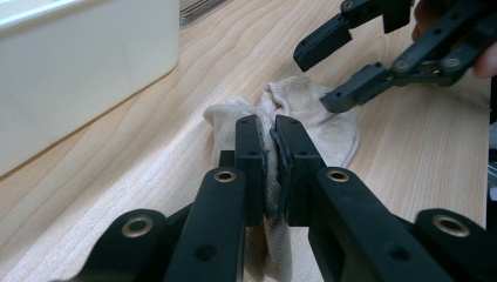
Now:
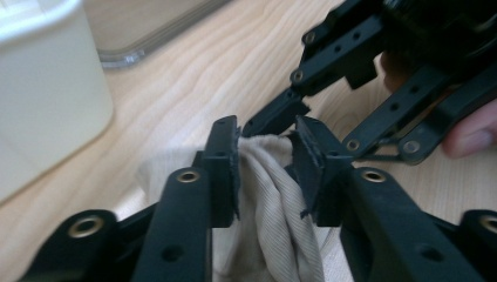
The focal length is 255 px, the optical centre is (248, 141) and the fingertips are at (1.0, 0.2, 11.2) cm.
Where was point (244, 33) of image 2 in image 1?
[273, 5]
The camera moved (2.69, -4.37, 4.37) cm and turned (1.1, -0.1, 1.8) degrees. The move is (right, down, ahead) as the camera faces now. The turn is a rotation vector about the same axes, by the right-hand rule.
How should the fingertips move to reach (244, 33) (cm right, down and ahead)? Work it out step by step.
Match in image 1: (273, 5)
Lens distortion: small
With the camera's turn undone = (273, 5) rotated by (-1.1, 0.1, -1.8) degrees = (269, 10)
Shift in x = 269 − 244 = 25 px
Pixels from centre = 269 − 248 = 21 px
Depth = (focal length × move right − pixels from centre × move ahead) ÷ shift = (255 × 2.69 − 21 × 4.37) ÷ 25 = (685.95 − 91.77) ÷ 25 = 594.18 ÷ 25 = 23.8 cm
Right of the camera = (x − centre x) × depth ÷ focal length = (244 − 248) × 23.8 ÷ 255 = -0.4 cm
Down from the camera = (y − centre y) × depth ÷ focal length = (33 − 141) × 23.8 ÷ 255 = -10.1 cm
Offset = (right, down, depth) − fingertips = (-0.4, -10.1, 23.8) − (1.0, 0.2, 11.2) = (-1.4, -10.3, 12.6) cm
Would the fingertips close on that exact spot? no
